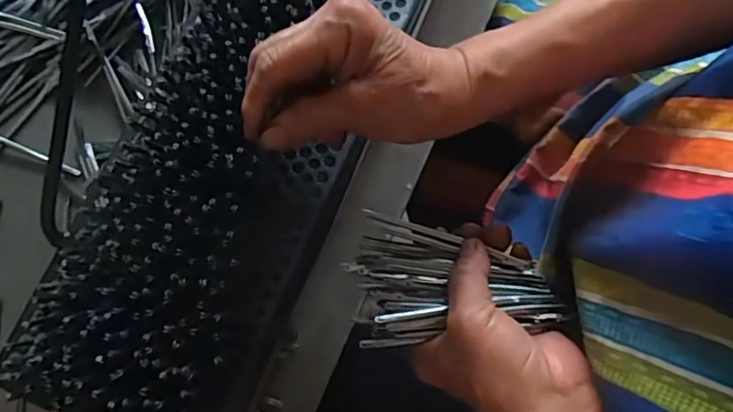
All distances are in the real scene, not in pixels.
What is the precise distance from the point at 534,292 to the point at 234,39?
23.6 cm

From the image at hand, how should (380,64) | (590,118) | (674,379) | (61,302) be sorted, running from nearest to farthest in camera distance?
(674,379)
(380,64)
(61,302)
(590,118)

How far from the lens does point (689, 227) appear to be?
22.8cm

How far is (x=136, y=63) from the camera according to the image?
0.49 metres

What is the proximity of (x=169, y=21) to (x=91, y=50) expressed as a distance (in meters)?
0.07

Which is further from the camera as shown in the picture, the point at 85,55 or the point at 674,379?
the point at 85,55

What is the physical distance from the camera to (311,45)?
276 mm

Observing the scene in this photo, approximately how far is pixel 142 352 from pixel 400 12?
0.928ft

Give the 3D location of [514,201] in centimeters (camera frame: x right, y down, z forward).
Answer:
(11.9, -0.4, 47.2)

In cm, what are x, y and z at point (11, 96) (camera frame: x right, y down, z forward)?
(-29.3, -9.0, 48.4)

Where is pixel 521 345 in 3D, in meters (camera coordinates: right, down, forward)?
(0.078, 0.071, 0.296)

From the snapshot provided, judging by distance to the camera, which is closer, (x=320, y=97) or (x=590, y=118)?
(x=320, y=97)

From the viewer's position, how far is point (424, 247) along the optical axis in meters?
0.35

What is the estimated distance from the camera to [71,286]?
0.33 metres

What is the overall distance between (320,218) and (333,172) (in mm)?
31

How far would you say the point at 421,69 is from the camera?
0.942 feet

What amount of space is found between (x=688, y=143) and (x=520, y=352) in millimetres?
132

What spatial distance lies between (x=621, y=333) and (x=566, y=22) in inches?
6.15

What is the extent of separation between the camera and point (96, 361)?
1.038ft

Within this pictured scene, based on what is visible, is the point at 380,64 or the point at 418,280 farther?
the point at 418,280

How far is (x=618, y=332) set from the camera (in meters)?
0.28

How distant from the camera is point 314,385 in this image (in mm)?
434

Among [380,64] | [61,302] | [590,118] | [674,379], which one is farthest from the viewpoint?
[590,118]
